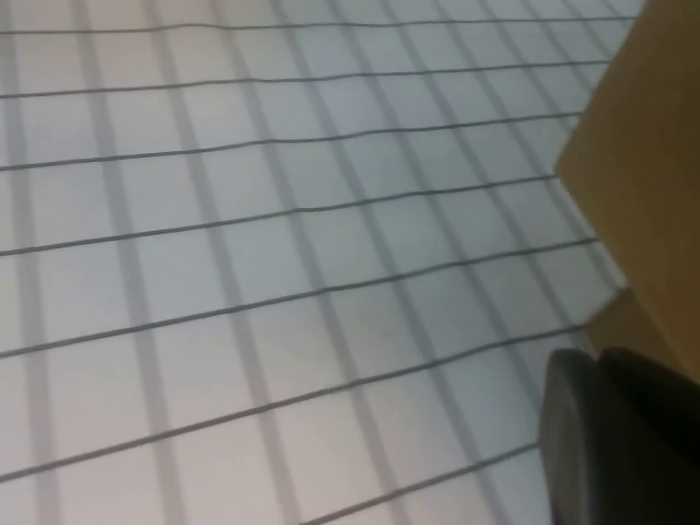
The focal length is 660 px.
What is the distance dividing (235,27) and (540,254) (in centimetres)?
22.6

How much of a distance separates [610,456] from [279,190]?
285 millimetres

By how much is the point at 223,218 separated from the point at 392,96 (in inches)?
5.63

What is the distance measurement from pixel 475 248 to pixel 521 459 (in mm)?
109

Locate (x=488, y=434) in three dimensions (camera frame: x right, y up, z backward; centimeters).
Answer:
(6.3, -7.1, -28.4)

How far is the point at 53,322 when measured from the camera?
26.8 cm

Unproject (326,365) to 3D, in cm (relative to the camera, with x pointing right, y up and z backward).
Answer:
(-0.6, -4.1, -28.3)

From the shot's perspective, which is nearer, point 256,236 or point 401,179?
point 256,236

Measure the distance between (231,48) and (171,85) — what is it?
5.0 cm

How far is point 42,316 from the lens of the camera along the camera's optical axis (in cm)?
26.8

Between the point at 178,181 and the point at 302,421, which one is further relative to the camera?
the point at 178,181

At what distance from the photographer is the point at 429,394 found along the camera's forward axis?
28.7cm

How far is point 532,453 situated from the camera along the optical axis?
11.24 inches

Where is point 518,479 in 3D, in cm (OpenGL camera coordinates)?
(7.4, -8.8, -27.9)

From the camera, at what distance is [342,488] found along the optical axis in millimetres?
255

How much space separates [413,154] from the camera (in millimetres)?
373

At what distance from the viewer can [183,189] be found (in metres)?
0.323

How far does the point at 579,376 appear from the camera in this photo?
95 mm

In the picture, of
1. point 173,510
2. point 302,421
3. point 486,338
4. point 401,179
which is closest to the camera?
point 173,510

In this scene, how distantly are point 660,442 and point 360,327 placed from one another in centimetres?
23.2

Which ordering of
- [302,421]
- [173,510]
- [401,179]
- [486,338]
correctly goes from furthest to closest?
[401,179], [486,338], [302,421], [173,510]

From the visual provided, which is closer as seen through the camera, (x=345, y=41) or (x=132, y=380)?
(x=132, y=380)

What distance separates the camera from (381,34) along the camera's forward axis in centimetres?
43.4
